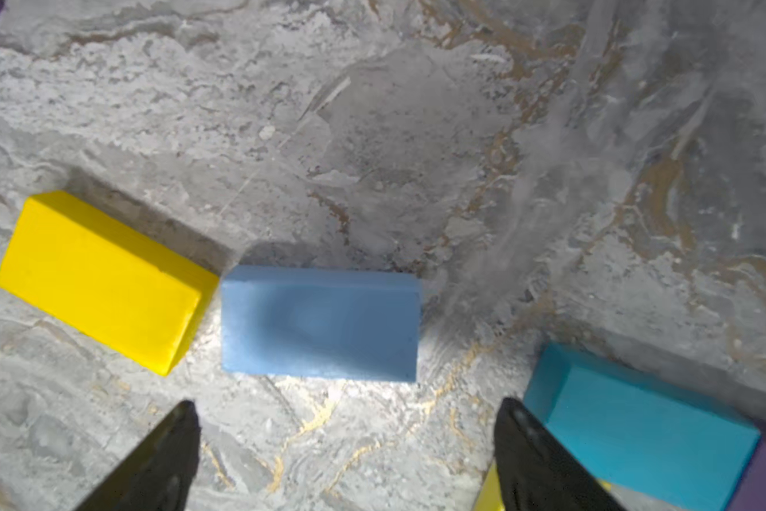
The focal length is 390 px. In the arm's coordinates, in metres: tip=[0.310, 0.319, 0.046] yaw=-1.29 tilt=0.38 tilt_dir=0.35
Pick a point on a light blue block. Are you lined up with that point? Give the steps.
Light blue block: pixel (308, 322)
Where the gripper would land: (357, 382)
Offset right in the image ≈ -0.014 m
Offset up in the image ≈ 0.017 m
Image right, in the arm's axes = (cos(yaw), sin(yaw)) = (cos(-1.29), sin(-1.29)) = (0.277, -0.961)
Image up, in the arm's axes = (-sin(yaw), cos(yaw)) = (0.961, 0.277)
Move = offset right * image right + offset up * image up = -0.014 * (0.277, -0.961) + 0.017 * (0.961, 0.277) = (0.012, 0.018) m
Target = tip + move = (0.310, 0.319) + (0.012, 0.018) = (0.322, 0.337) m
Length of the move = sqrt(0.012^2 + 0.018^2) = 0.022 m
Lined up (within 0.02 m)? 0.022 >= 0.02, so no
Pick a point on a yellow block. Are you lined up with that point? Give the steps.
Yellow block: pixel (87, 269)
Where the gripper would land: (357, 382)
Offset right in the image ≈ -0.080 m
Offset up in the image ≈ 0.029 m
Image right, in the arm's axes = (cos(yaw), sin(yaw)) = (cos(-1.29), sin(-1.29)) = (0.277, -0.961)
Image up, in the arm's axes = (-sin(yaw), cos(yaw)) = (0.961, 0.277)
Move = offset right * image right + offset up * image up = -0.080 * (0.277, -0.961) + 0.029 * (0.961, 0.277) = (0.006, 0.085) m
Target = tip + move = (0.310, 0.319) + (0.006, 0.085) = (0.316, 0.404) m
Length of the move = sqrt(0.006^2 + 0.085^2) = 0.085 m
Lined up (within 0.02 m)? 0.085 >= 0.02, so no
